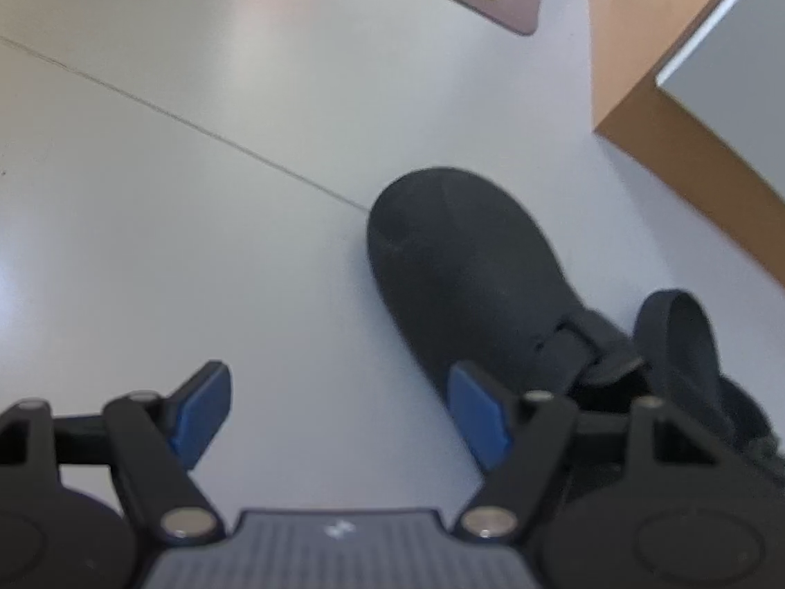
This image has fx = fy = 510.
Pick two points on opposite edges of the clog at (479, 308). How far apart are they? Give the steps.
Physical size ≈ 10.0 cm
Opposite edges: (417, 359), (552, 250)
Size in pixels = √((552 − 417)² + (359 − 250)²) = 174 px
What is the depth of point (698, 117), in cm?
38.4
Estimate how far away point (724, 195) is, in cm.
44.3
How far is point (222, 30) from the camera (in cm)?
39.2
